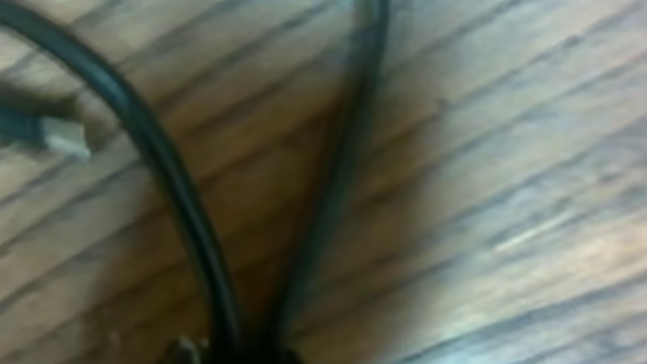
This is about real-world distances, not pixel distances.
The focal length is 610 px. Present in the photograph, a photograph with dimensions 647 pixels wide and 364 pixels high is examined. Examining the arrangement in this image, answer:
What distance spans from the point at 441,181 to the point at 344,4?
31mm

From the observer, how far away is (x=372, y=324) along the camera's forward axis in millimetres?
100

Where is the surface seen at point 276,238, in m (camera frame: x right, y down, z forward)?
(-0.008, 0.009, 0.096)

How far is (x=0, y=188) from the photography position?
0.298 ft

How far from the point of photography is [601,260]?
10.2 centimetres

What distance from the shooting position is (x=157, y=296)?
0.10 meters

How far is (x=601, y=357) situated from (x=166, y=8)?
89mm

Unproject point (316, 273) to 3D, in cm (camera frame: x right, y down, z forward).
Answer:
(-0.1, 1.5, 9.8)

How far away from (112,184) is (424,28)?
54 mm

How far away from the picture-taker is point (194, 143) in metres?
0.09

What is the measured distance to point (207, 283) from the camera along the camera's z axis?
0.09 m

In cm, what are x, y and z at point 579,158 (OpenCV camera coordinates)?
(3.9, -0.4, 9.8)

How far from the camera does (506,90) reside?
0.10 metres

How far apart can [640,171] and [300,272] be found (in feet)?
0.18

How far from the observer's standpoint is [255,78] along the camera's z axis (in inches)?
3.61

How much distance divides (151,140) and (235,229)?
0.063ft

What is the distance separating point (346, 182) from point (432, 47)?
24mm

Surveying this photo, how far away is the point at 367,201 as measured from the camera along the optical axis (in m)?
0.10
